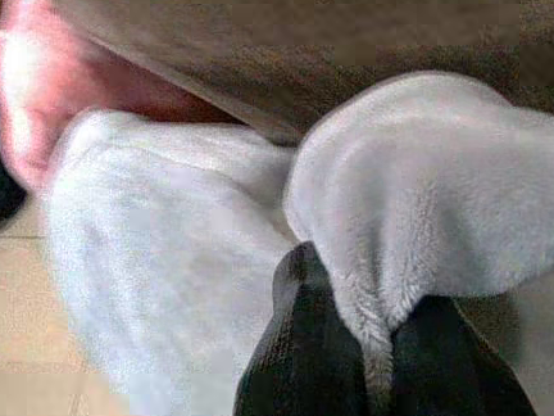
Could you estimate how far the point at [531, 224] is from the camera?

2.4 in

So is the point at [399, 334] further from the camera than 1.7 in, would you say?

yes

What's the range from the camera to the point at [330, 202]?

2.9 in

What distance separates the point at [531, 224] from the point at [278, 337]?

1.4 in

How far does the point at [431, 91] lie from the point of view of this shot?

4.1 in

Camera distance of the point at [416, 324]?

2.5 in

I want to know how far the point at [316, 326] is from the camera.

2.5 in

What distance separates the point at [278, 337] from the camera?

2.6 in

